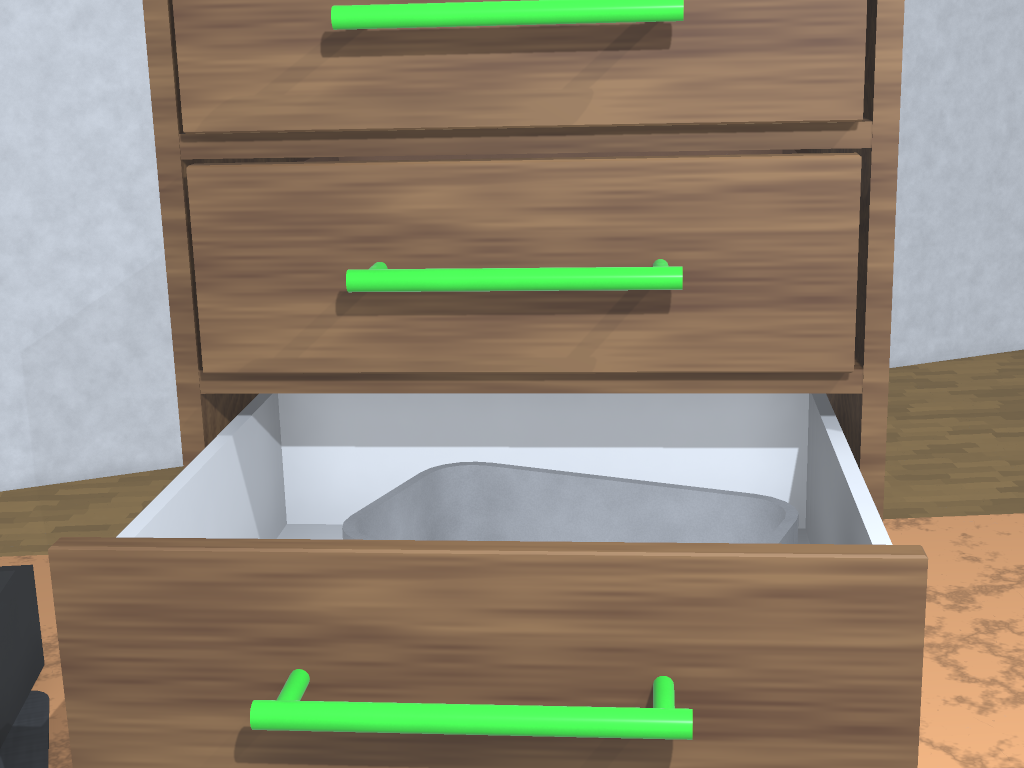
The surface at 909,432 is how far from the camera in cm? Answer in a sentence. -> The surface at 909,432 sits 424.2cm from the camera.
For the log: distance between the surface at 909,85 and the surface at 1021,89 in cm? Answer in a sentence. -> The actual distance between the surface at 909,85 and the surface at 1021,89 is close to 46.4cm.
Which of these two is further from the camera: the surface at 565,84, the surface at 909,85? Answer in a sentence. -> Measured from the camera, the farther of the surface at 565,84 and the surface at 909,85 is the surface at 909,85.
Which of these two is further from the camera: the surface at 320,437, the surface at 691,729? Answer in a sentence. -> Of the surface at 320,437 and the surface at 691,729, the more remote from the camera is the surface at 320,437.
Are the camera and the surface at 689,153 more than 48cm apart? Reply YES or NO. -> YES
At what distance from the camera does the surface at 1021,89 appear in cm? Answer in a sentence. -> From the look of it, the surface at 1021,89 is 491.8cm from the camera.
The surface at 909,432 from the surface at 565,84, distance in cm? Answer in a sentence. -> Measured point to point, the surface at 909,432 and the surface at 565,84 are 373.8cm apart.
